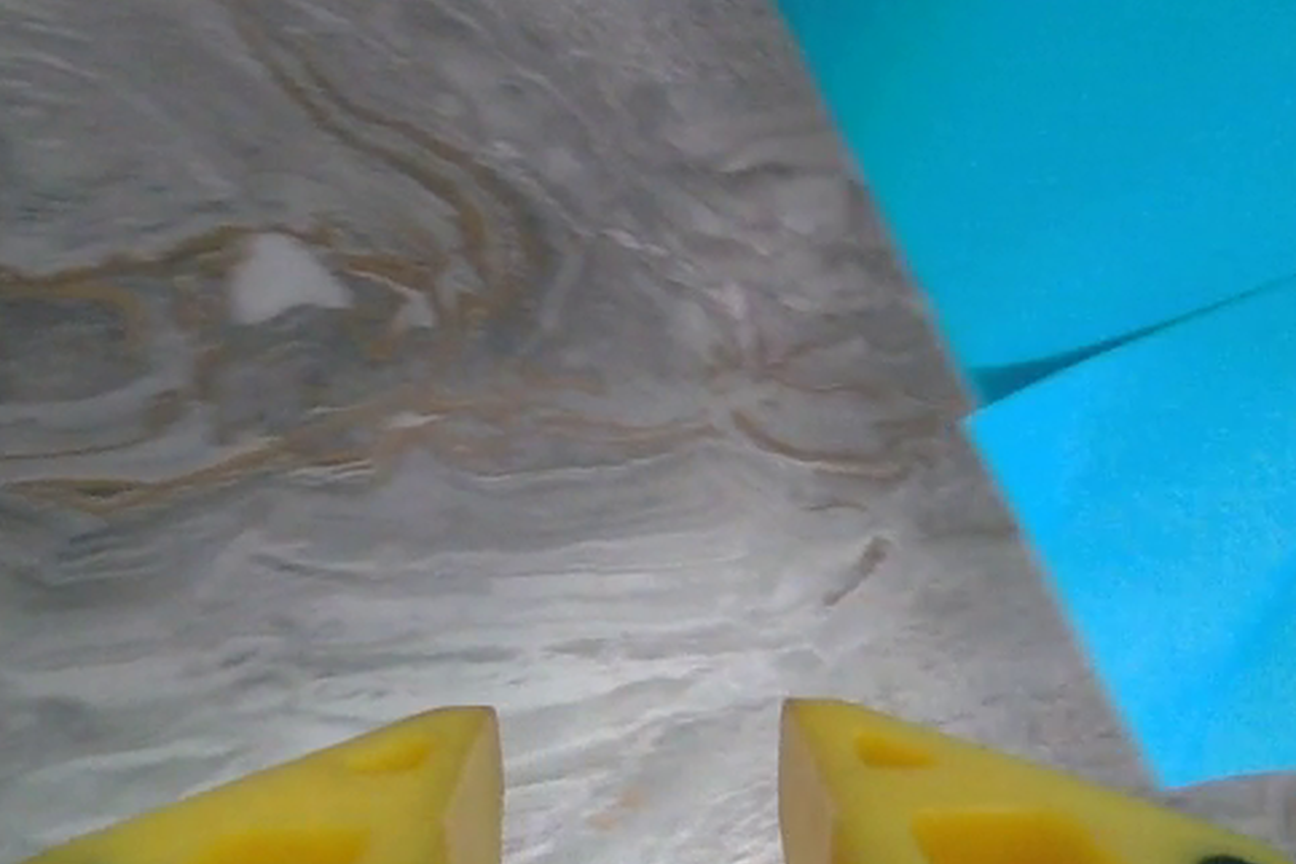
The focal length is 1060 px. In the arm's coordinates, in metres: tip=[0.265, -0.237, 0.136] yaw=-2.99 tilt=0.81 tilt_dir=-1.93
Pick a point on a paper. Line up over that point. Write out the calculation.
Paper: at (1133, 65)
Where the gripper would land: (345, 686)
Gap right in the image ~ 0.123 m
Gap up in the image ~ 0.114 m
Image right, in the arm's axes = (cos(yaw), sin(yaw)) = (cos(-2.99), sin(-2.99)) = (-0.989, -0.151)
Image up, in the arm's axes = (-sin(yaw), cos(yaw)) = (0.151, -0.989)
Move = gap right * image right + gap up * image up = 0.123 * (-0.989, -0.151) + 0.114 * (0.151, -0.989) = (-0.104, -0.131) m
Target = tip + move = (0.265, -0.237) + (-0.104, -0.131) = (0.161, -0.368) m
Length of the move = sqrt((-0.104)**2 + (-0.131)**2) = 0.167 m
Lined up before moving (within 0.02 m)? 0.167 >= 0.02, so no
